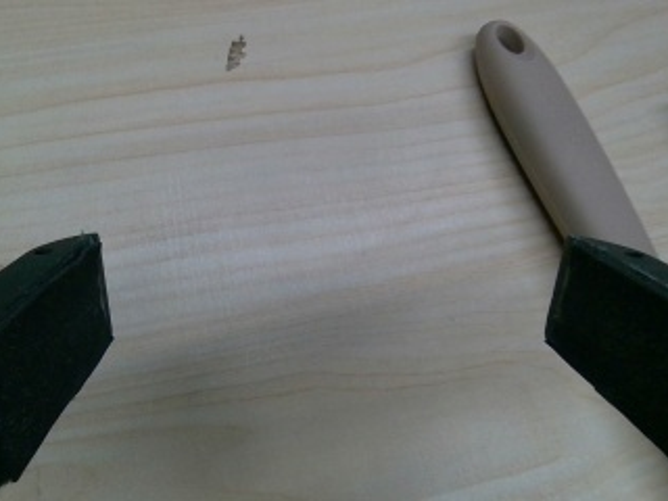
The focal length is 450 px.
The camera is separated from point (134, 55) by 6.0 in.
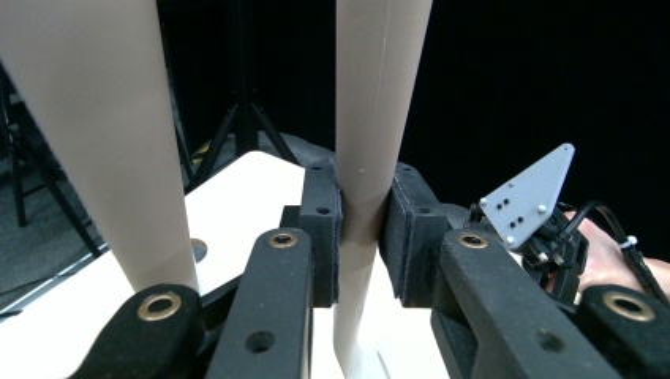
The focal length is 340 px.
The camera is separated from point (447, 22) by 40.0 in.
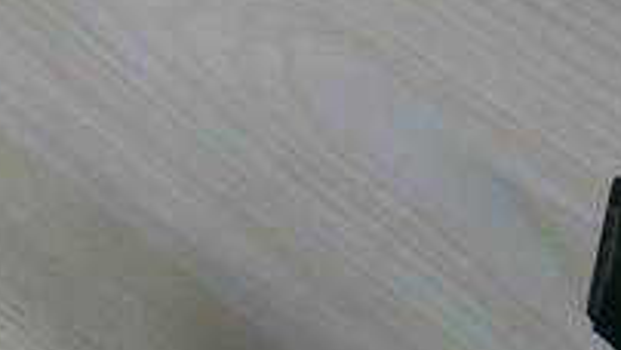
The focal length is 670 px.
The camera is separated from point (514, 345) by 6.7 in.
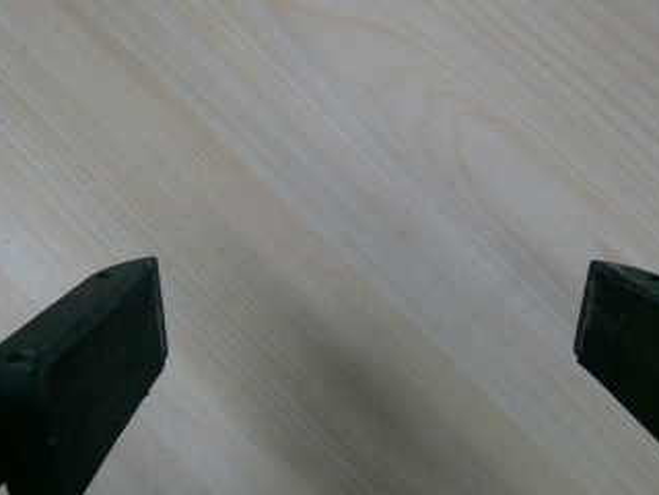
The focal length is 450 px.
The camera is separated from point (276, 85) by 6.3 in.
